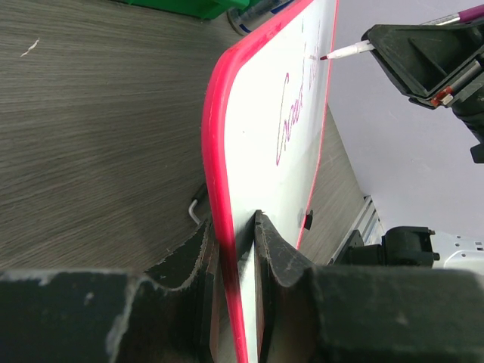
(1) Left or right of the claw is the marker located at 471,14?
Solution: Confirmed: right.
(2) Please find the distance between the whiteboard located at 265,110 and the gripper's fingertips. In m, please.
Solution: About 0.055 metres straight-line.
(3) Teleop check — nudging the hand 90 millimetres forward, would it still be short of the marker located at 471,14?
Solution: yes
